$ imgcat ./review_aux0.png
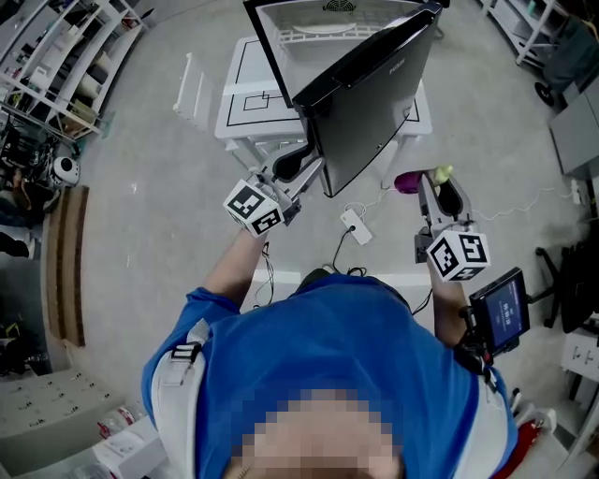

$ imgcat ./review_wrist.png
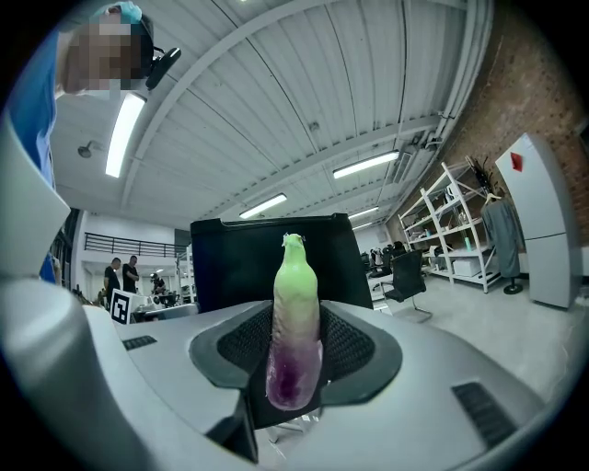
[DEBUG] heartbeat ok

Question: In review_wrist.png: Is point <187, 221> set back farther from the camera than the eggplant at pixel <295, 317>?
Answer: yes

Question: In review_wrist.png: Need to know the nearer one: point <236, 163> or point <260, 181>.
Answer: point <236, 163>

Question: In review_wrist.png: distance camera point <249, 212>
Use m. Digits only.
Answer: 2.91

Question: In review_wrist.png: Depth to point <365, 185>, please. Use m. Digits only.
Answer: 3.56

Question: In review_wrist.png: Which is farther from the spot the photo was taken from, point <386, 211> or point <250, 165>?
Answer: point <386, 211>

